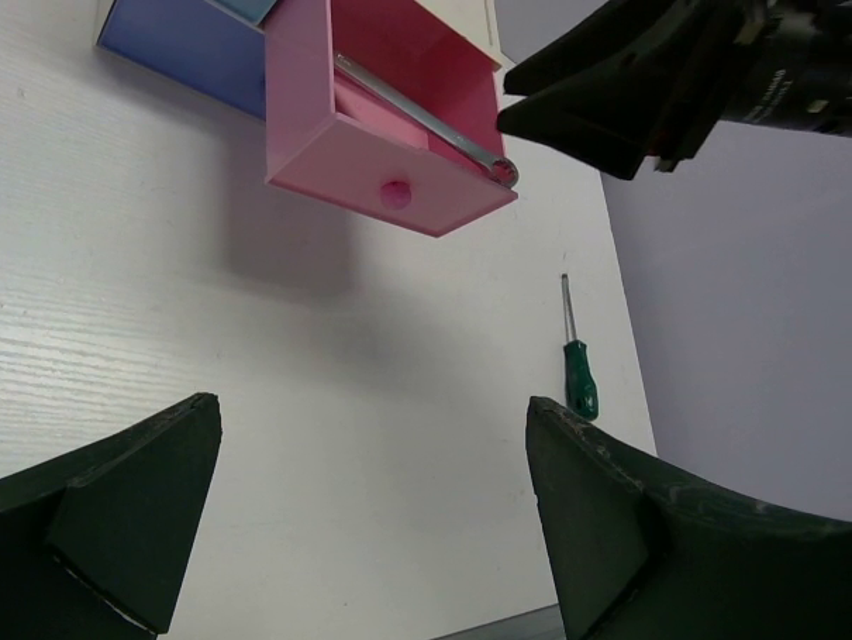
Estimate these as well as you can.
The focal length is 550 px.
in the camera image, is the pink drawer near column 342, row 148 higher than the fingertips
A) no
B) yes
B
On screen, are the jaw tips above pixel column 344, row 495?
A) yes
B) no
A
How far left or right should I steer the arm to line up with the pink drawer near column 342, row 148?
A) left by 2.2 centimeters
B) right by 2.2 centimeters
A
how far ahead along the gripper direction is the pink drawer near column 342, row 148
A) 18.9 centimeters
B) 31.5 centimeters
A
